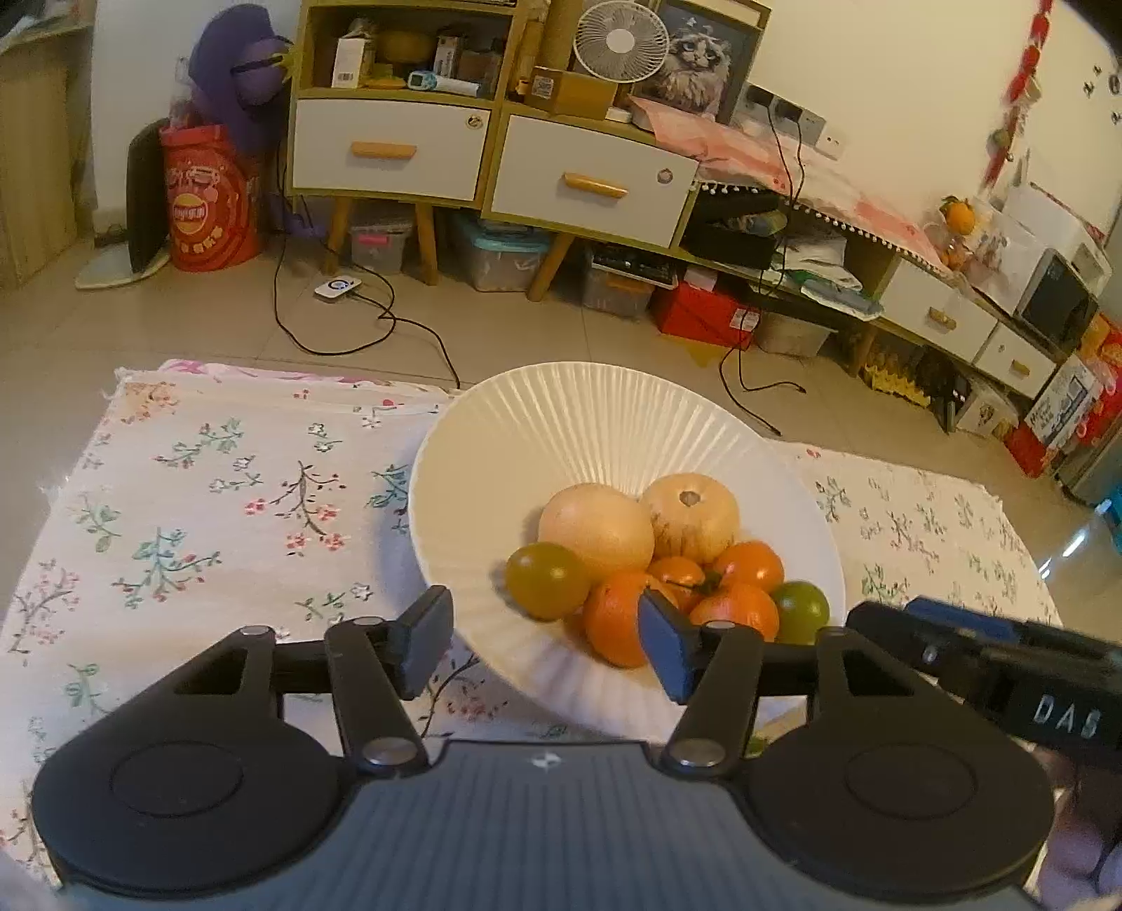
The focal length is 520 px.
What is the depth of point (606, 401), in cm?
28.7
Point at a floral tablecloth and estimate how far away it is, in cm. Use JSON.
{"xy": [211, 505], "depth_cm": 21.3}
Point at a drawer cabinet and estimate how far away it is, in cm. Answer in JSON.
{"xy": [491, 162], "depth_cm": 80.5}
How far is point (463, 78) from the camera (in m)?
0.770
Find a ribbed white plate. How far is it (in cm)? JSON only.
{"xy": [590, 428], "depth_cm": 28.0}
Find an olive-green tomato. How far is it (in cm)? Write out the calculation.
Pixel: (549, 580)
Edge pixels: (514, 551), (577, 608)
Apparent size = sqrt((577 - 514)^2 + (608 - 551)^2) = 85 px
Actual size: about 3.2 cm
Distance from the camera = focal length * actual size / apparent size = 520 * 3.2 / 85 = 19.6 cm
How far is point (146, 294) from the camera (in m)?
0.831
